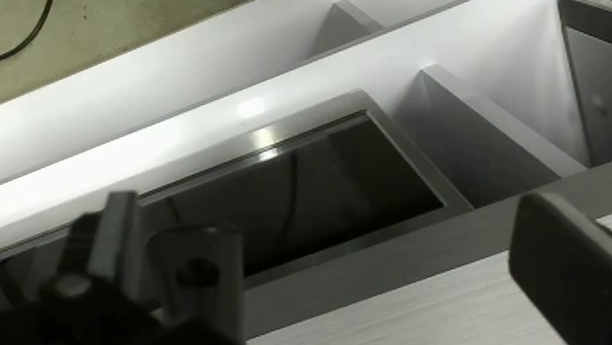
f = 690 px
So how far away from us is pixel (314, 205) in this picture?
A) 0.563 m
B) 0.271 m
A
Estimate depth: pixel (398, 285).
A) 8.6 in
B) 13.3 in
B
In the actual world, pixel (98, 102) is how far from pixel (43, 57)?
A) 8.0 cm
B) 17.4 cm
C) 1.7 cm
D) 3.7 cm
B
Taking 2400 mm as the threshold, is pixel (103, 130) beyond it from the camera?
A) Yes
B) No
B
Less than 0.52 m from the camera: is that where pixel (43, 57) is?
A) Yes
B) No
B
